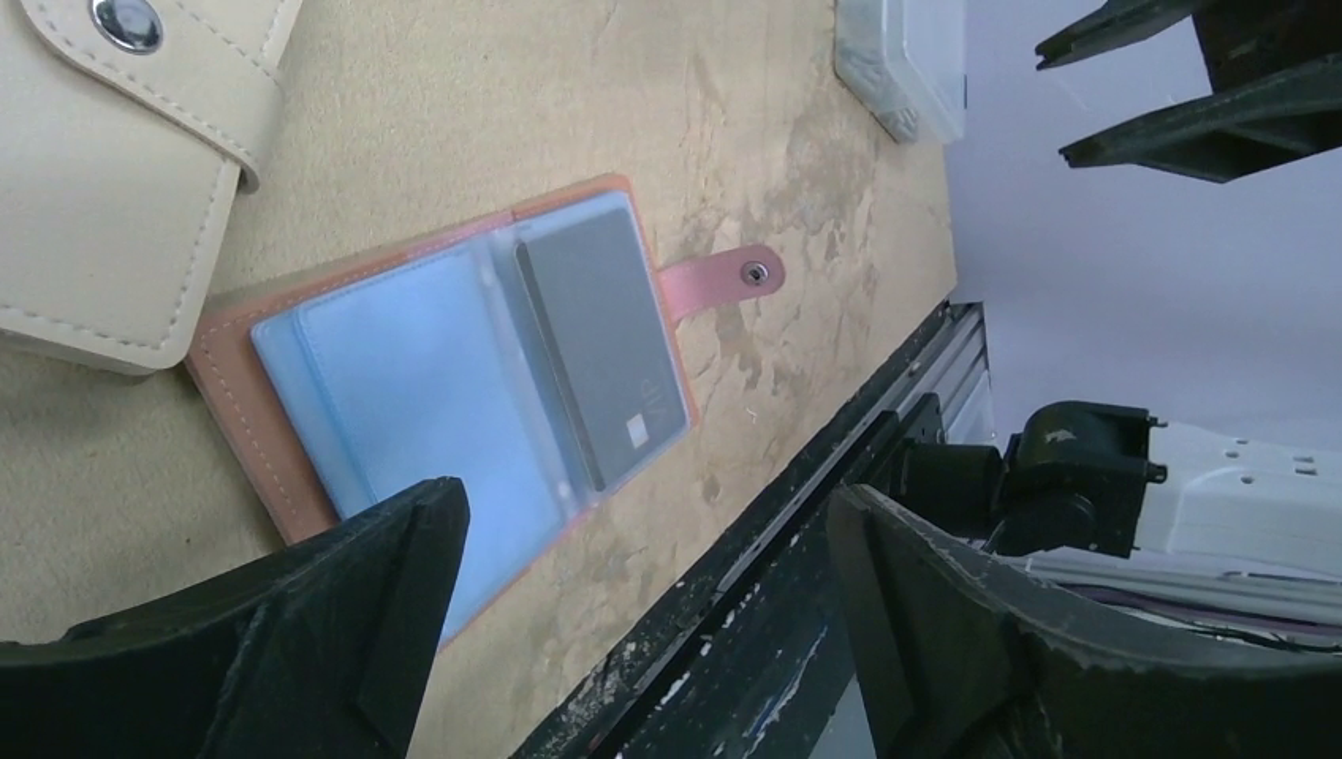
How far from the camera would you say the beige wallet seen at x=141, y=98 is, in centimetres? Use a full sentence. The depth of the beige wallet seen at x=141, y=98 is 11.1 centimetres.
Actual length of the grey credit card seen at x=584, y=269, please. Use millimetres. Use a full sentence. In the real world, the longest dimension of the grey credit card seen at x=584, y=269 is about 85 millimetres.
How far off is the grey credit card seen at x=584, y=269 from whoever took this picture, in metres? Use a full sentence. From the viewpoint of this photo, the grey credit card seen at x=584, y=269 is 0.226 metres away.
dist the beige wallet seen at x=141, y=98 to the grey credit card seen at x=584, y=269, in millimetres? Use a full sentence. A straight line from the beige wallet seen at x=141, y=98 to the grey credit card seen at x=584, y=269 would be 128 millimetres long.
